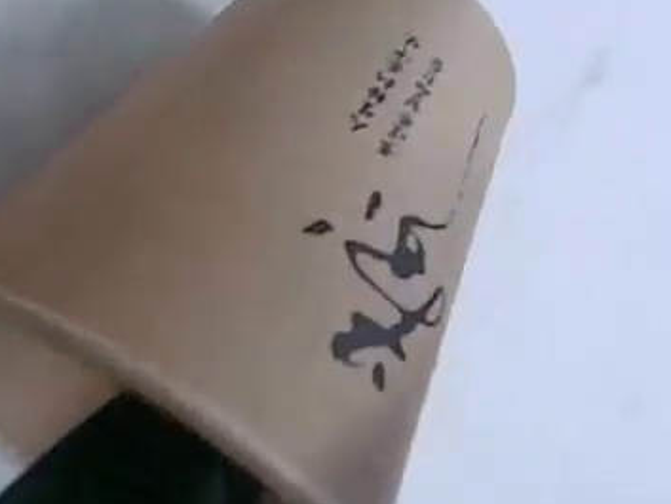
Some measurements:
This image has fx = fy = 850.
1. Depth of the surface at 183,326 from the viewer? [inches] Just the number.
3.6
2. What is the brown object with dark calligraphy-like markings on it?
A paper cup
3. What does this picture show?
It shows a blurry close-up of a tan paper cup tipped at an angle, printed with dark brush-style characters and two lines of small text, with something dark at its rim and a whitish surface behind it.
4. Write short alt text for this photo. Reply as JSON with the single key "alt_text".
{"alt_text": "Close-up of a tilted brown paper cup with dark brush-style writing, against a pale background"}
